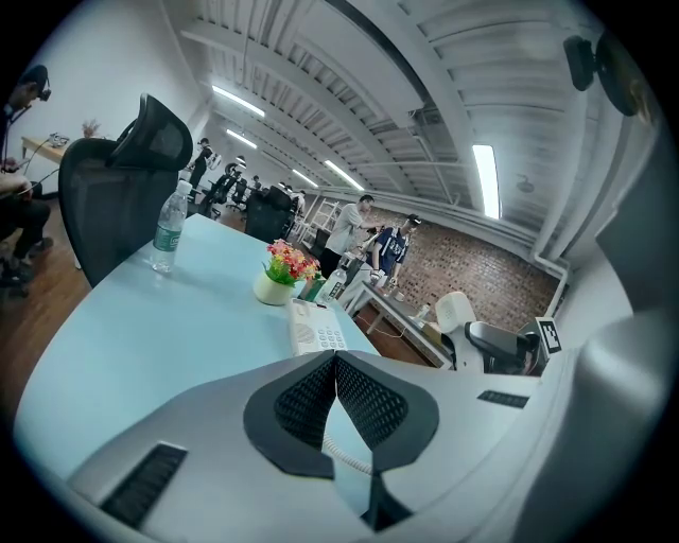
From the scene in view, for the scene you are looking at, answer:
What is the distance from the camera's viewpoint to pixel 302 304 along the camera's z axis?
0.447 meters

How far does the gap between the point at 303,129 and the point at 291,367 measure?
466.0cm

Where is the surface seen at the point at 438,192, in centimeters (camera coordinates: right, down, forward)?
(220.2, -170.0, 297.5)

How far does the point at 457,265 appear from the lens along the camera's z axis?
2544 mm

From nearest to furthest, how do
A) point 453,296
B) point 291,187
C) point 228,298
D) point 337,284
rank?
point 453,296
point 228,298
point 337,284
point 291,187

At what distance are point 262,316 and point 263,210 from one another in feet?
4.034

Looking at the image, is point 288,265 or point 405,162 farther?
point 405,162

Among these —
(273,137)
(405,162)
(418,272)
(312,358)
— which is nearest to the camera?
(312,358)

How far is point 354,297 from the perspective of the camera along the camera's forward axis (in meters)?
1.839

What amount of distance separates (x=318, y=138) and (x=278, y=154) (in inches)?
68.56

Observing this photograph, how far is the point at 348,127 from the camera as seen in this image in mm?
2157

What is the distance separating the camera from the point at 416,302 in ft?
9.651

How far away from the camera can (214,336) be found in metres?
0.263

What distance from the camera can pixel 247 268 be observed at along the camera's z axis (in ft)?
1.891

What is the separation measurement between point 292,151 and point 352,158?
1879 millimetres

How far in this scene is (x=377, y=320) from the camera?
7.729 ft

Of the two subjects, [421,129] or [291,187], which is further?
[291,187]

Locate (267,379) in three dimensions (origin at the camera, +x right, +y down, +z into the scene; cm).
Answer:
(-3.4, 5.3, 6.6)

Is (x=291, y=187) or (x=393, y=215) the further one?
(x=291, y=187)

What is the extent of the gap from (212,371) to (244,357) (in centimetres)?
7.0

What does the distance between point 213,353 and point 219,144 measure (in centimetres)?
598.4

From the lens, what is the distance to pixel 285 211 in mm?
1497

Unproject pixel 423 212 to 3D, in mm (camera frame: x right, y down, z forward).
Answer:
(1871, -1254, 3148)
